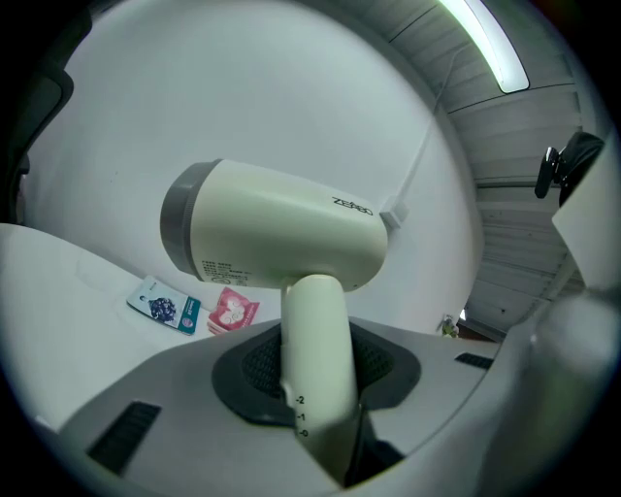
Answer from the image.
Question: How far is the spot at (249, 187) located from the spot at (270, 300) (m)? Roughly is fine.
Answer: 0.36

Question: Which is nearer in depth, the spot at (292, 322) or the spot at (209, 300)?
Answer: spot at (292, 322)

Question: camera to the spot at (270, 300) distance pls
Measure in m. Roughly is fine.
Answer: 0.37

